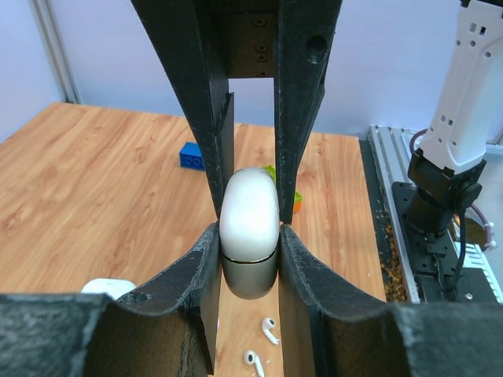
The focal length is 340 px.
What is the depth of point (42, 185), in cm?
57.1
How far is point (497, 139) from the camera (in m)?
0.755
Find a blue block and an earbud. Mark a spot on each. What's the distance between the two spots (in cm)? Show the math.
Blue block: at (189, 152), depth ≈ 61.3 cm
Earbud: at (269, 323), depth ≈ 40.7 cm
Gap across the image ≈ 26.5 cm
Depth gap = 61.3 − 40.7 = 20.6 cm
Straight-line distance = √(gap across the image² + depth gap²) = √(26.5² + 20.6²) = 33.6 cm
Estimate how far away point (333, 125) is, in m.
0.797
